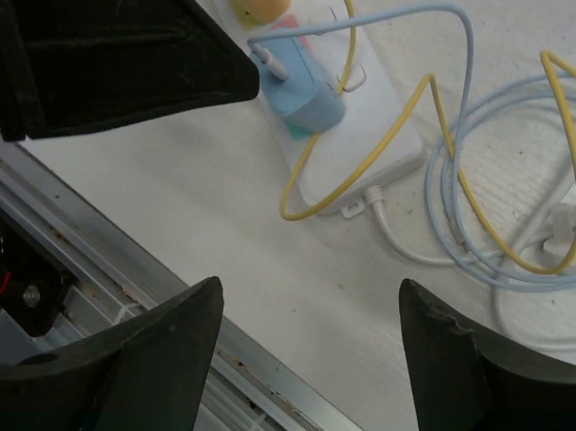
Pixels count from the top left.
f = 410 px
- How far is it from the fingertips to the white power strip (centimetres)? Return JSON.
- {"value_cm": 12.9}
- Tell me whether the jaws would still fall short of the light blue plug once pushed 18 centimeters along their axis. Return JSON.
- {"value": false}
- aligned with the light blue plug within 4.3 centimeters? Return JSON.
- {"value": true}
